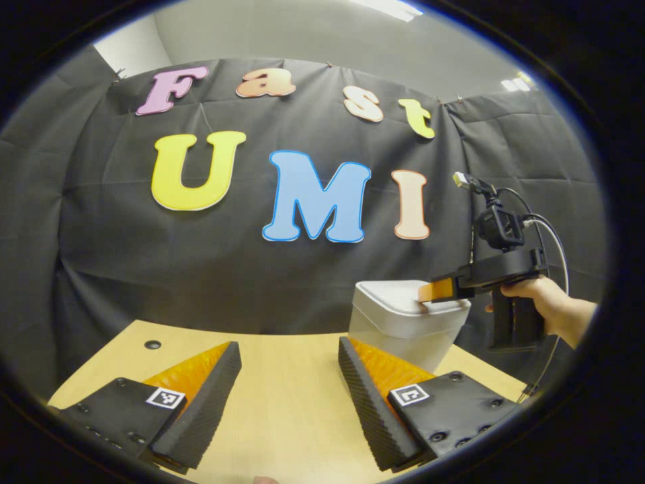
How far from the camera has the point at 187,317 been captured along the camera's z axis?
1.844 ft

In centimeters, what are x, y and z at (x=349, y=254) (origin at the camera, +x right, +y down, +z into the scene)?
(8.6, 4.5, 68.7)

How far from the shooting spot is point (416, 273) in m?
0.715

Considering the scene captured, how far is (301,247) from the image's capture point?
0.646 metres

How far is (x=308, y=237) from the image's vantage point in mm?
648

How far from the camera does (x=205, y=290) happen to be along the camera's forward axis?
57.2 cm

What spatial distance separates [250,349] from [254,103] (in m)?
0.909

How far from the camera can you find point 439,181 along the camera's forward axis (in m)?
0.720

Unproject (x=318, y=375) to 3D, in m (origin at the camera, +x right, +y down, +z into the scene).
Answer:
(0.006, 0.401, 0.472)

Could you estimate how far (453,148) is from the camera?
714 mm

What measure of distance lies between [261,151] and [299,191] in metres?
0.188

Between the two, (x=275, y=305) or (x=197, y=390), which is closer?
(x=197, y=390)

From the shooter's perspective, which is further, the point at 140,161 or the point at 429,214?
the point at 429,214

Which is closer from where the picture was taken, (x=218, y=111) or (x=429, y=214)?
(x=218, y=111)

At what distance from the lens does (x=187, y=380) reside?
66 mm

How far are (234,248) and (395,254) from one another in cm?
51.6

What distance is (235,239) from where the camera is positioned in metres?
0.586

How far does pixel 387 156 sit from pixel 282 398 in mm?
860

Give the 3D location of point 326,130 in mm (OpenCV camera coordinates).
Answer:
(31, -424, 634)

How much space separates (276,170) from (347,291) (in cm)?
49.2

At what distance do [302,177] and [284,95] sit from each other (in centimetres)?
37.0
